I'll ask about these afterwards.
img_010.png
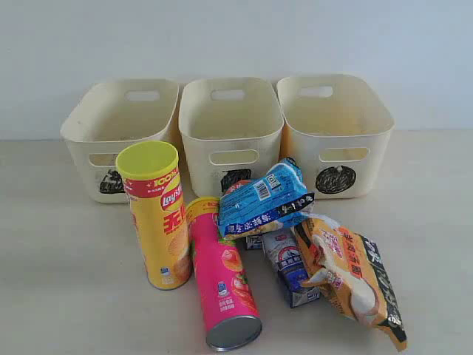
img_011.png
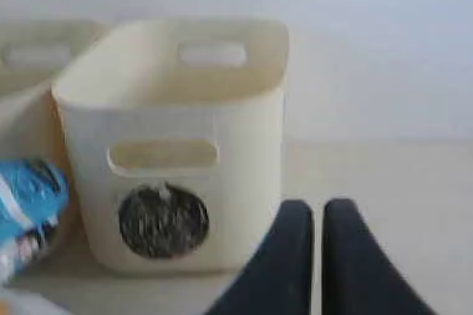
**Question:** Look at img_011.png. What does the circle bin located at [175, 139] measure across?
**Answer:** 15.9 centimetres

